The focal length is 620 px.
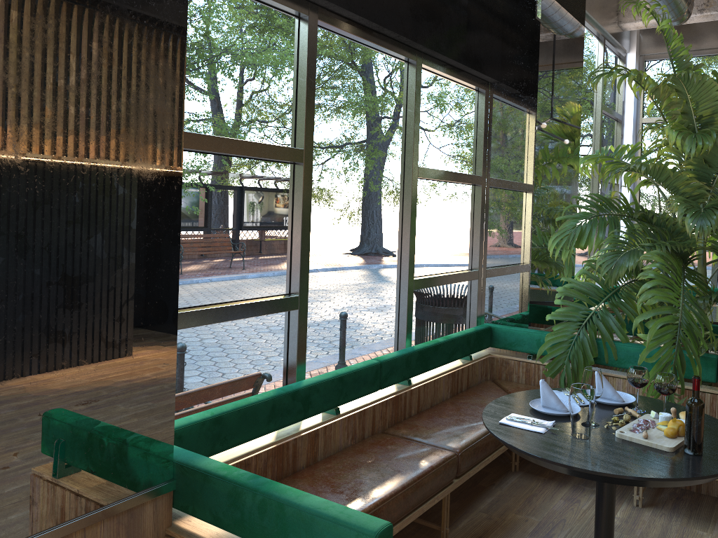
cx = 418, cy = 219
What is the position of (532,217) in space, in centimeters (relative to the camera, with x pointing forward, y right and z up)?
(447, 82, 1)

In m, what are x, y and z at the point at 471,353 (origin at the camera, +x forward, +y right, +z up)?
(4.24, 0.36, -0.92)

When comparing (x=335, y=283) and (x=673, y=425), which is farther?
(x=335, y=283)

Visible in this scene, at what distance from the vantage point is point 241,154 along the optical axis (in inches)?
104

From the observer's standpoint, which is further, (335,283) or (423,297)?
(423,297)

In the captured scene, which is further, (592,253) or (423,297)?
(592,253)

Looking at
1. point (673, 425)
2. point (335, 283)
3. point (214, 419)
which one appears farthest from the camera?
point (335, 283)

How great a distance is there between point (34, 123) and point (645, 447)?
236 centimetres

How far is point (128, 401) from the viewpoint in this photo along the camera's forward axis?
1.82m

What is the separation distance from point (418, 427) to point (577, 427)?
1.12 metres

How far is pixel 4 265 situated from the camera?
1.52 metres

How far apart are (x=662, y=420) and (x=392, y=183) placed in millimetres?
1923

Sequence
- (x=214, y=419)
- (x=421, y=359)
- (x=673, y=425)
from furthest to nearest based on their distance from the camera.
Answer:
(x=421, y=359) → (x=673, y=425) → (x=214, y=419)

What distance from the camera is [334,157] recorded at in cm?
325

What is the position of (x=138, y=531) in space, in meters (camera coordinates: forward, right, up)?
(1.86, -0.83, -0.93)

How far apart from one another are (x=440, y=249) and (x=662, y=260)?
1422 millimetres

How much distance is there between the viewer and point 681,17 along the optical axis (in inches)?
235

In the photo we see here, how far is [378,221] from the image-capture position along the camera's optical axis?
11.8 feet

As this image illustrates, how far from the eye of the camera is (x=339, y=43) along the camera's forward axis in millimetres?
3248

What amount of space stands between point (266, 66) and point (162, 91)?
100cm

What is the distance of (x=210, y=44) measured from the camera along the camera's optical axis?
2551mm

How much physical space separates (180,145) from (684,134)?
3.42 metres

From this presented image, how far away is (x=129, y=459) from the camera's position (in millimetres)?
1828
